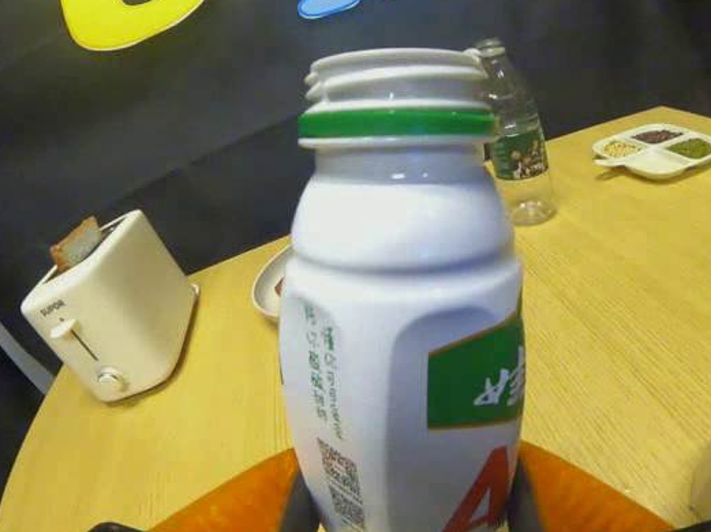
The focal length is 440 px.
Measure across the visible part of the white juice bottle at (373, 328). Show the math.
True size: about 4.9 cm
Endpoints: (279, 332), (522, 324)
Size in the image = sqrt((522 - 279)^2 + (332 - 324)^2) = 243 px
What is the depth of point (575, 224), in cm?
44.6
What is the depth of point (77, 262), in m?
0.371
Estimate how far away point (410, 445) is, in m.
0.081
